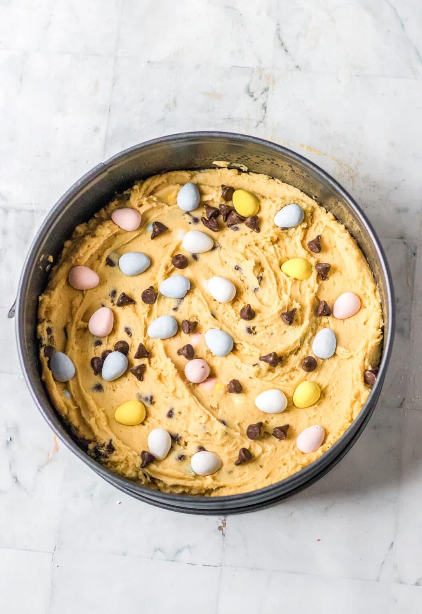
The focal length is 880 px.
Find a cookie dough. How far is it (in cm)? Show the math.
Location: (249, 337)
Edges: (43, 369), (379, 301)
Apparent size = √((379 - 43)² + (369 - 301)²) = 343 px
Real size ≈ 22.4 cm
Distance from the camera = focal length · real size / apparent size = 880 · 22.4 / 343 = 57.5 cm
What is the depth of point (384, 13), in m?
0.628
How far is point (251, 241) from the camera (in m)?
0.582
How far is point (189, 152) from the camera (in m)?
0.575
